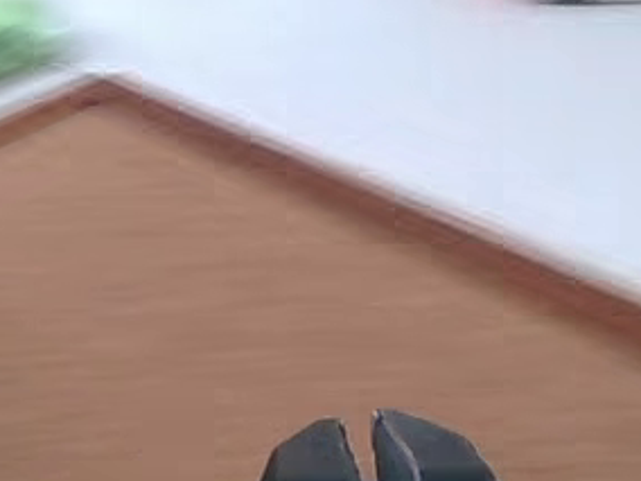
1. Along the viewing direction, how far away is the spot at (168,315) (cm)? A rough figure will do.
24 cm.
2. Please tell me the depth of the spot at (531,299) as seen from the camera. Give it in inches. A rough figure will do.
9 in.
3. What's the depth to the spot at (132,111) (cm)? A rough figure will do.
36 cm.
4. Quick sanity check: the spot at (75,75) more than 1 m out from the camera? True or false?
False.
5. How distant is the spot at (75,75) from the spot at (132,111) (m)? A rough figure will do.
0.07 m.
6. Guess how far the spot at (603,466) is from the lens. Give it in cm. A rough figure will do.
19 cm.
